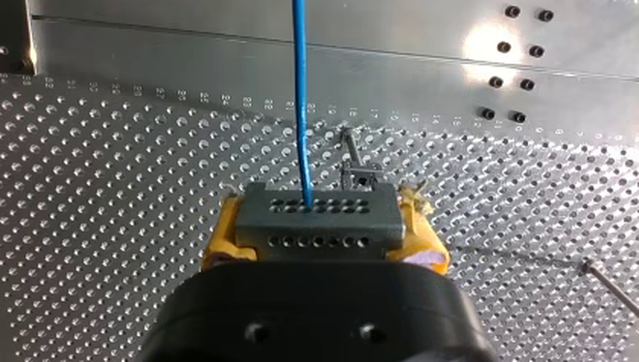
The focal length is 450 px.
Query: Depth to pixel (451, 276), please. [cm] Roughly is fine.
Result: 50 cm
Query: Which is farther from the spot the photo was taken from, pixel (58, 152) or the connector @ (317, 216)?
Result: Pixel (58, 152)
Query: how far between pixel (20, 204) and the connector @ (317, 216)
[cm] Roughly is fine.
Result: 46 cm
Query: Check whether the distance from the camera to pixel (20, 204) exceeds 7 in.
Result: Yes
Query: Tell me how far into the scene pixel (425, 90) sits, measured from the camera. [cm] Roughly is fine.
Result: 43 cm
